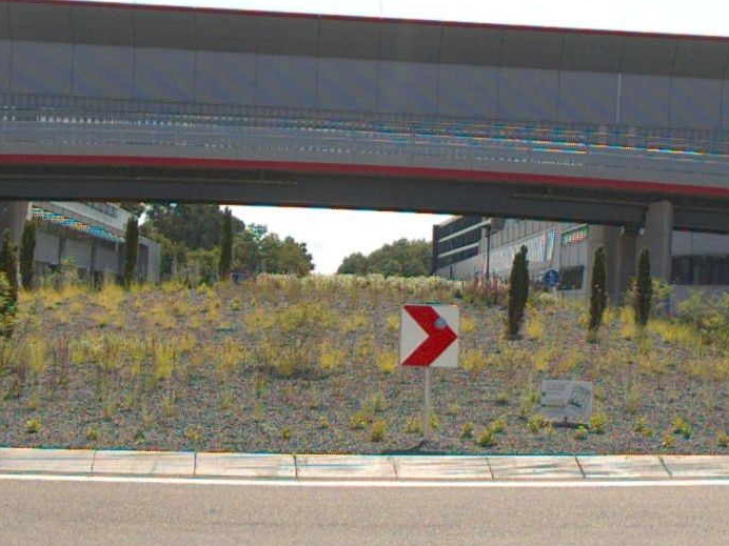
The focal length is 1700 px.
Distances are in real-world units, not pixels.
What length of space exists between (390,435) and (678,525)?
3.88m

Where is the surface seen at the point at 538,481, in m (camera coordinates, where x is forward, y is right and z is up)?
(13.27, 1.36, -1.56)

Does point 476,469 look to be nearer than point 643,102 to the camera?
Yes

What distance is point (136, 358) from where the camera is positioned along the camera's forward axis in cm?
1980

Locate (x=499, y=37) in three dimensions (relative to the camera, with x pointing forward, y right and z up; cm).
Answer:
(6972, 556, 924)

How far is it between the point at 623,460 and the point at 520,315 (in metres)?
9.94

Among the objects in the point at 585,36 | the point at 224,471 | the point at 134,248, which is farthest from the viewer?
the point at 585,36

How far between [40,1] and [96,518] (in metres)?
60.6

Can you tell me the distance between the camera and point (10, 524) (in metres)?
10.4

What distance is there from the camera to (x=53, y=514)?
35.6ft

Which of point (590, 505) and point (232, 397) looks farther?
point (232, 397)

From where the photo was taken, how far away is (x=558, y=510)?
11.6 m

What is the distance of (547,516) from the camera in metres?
11.4

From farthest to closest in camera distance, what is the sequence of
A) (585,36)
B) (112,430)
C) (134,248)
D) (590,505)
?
(585,36)
(134,248)
(112,430)
(590,505)

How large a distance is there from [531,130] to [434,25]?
591 cm

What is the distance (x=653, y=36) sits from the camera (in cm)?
6953

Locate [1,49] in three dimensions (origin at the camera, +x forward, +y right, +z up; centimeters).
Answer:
(7046, -1493, 874)

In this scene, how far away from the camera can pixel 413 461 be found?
13905 mm

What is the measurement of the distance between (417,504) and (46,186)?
49988 mm

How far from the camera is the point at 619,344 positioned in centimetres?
2417

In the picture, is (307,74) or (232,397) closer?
(232,397)

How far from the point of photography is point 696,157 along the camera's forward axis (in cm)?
5840

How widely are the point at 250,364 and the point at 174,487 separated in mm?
7214
